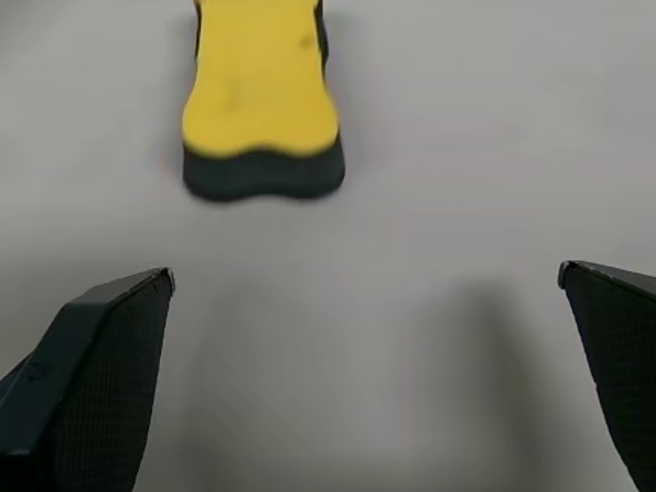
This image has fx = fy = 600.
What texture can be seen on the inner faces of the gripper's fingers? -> They have a fine grid-like texture of small ridges.
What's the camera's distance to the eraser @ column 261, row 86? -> Close to 14.5cm.
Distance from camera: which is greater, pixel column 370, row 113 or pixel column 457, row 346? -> Pixel column 370, row 113 lies farther out.
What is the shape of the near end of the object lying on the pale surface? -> Wide and rounded, with a wavy edge
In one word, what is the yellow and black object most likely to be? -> Eraser
